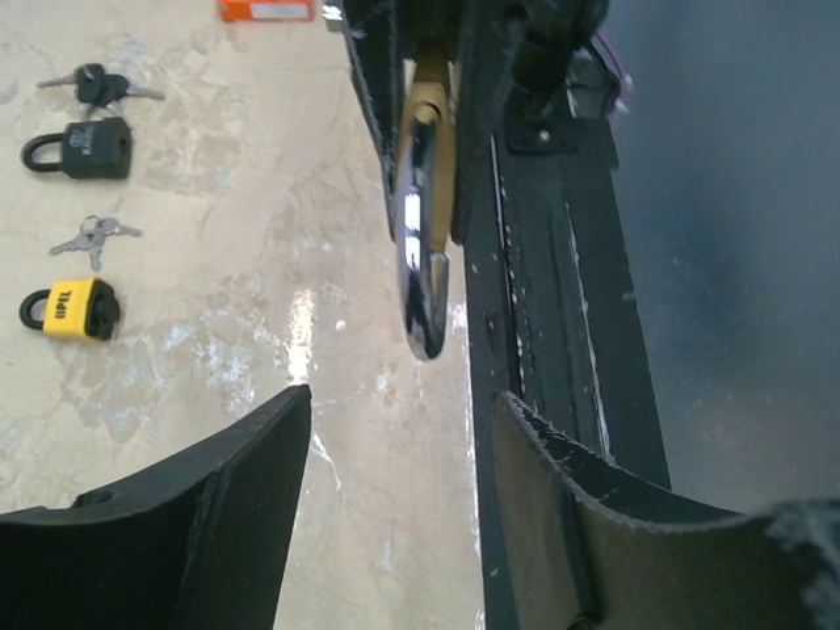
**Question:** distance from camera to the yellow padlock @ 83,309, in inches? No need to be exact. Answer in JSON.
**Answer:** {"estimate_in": 15}

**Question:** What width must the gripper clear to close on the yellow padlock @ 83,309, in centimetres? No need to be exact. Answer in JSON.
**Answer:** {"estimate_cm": 4}

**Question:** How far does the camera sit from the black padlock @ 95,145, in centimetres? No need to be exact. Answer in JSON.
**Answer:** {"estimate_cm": 45}

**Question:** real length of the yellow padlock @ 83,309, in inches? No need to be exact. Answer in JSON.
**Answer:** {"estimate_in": 3}

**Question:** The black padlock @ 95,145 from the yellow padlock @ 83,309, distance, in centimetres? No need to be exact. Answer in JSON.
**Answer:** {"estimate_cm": 16}

